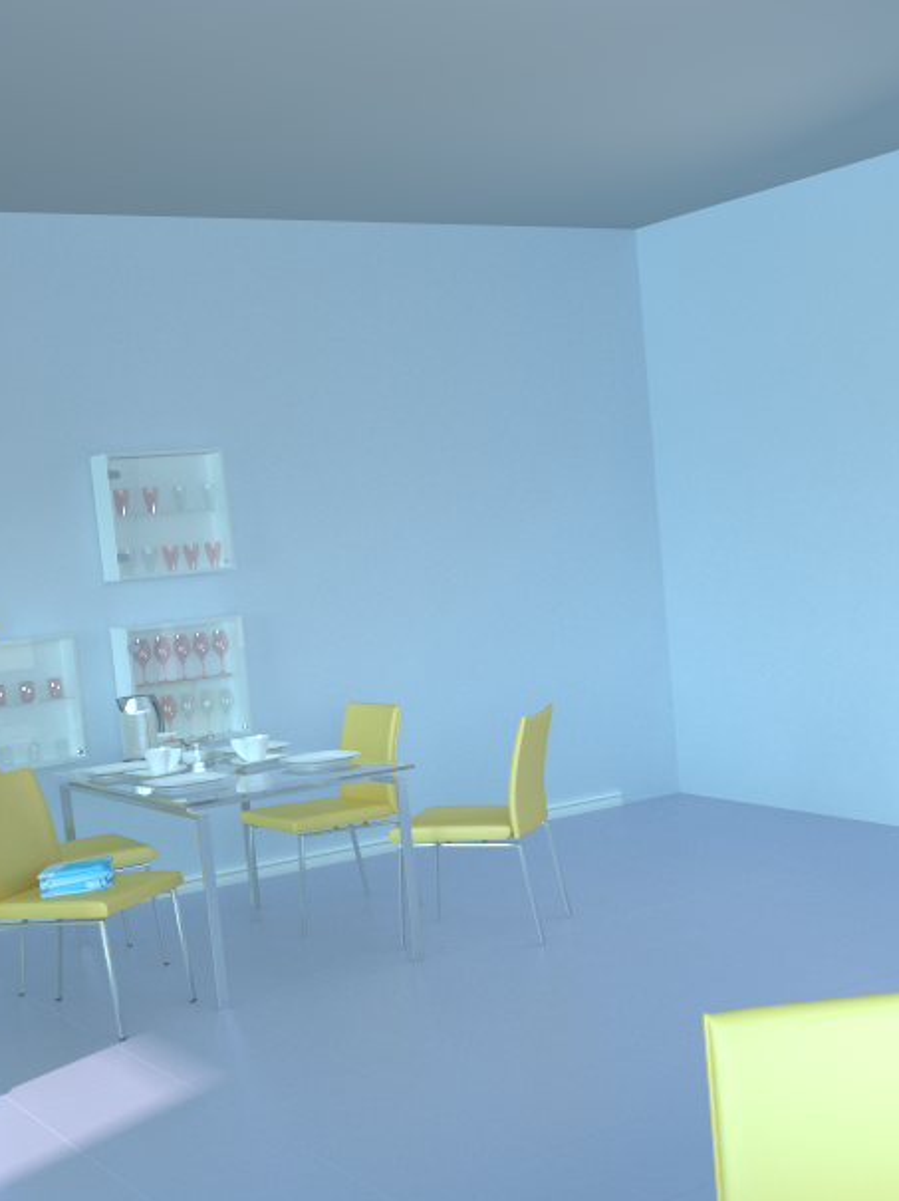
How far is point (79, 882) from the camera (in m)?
4.90
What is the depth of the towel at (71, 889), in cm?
491.1
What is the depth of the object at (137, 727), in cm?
587.8
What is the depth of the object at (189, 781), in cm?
521.5
